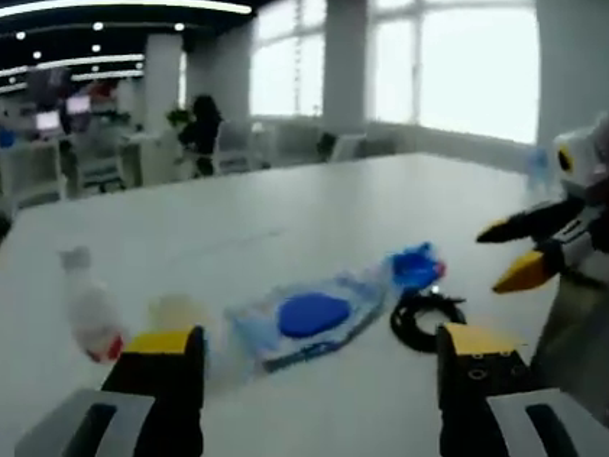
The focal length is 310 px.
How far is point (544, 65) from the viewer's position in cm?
151.3

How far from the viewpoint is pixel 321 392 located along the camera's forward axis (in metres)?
0.295

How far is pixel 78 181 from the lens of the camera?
2458 millimetres

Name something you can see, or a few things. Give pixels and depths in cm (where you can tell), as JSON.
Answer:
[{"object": "small bottle", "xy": [90, 314], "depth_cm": 21.1}, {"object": "pale cup", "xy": [178, 317], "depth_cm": 29.1}, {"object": "blue packet", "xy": [415, 268], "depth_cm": 52.2}, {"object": "black cable coil", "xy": [421, 320]}, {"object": "white table", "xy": [320, 200], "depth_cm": 95.1}]

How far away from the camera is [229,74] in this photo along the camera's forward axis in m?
4.906

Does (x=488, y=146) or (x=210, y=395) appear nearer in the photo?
(x=210, y=395)

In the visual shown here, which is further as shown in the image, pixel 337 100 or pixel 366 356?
pixel 337 100

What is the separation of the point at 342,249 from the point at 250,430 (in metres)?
0.432

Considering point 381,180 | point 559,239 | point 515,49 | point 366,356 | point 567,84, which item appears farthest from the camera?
point 515,49

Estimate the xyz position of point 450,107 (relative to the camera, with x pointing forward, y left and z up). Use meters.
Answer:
(2.307, -1.273, 1.032)

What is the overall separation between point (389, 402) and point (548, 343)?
249mm

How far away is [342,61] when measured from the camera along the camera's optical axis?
299.2 cm

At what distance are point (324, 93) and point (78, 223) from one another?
317.9 cm

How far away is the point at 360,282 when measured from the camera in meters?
0.468

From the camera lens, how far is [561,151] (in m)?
0.209

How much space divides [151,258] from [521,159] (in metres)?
2.483

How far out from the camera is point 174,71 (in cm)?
489.4

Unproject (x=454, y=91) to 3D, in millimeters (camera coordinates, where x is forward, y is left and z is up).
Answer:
(2227, -1297, 1157)
